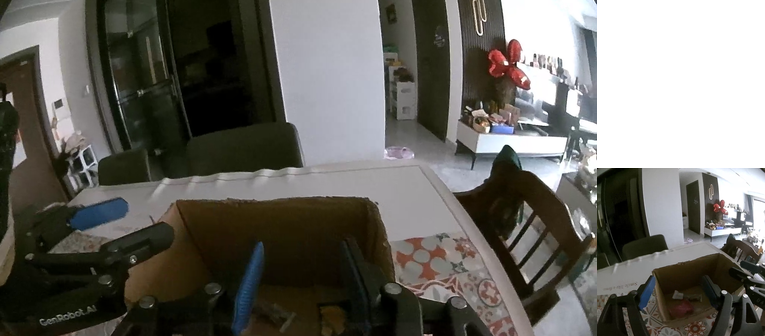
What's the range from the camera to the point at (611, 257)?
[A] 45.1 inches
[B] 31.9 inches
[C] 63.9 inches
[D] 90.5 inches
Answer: A
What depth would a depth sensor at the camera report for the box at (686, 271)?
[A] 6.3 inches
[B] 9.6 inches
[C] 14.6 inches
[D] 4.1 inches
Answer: B
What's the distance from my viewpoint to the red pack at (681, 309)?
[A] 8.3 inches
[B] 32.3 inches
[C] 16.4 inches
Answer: A
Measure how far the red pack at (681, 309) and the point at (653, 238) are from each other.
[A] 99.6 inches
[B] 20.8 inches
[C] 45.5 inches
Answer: B
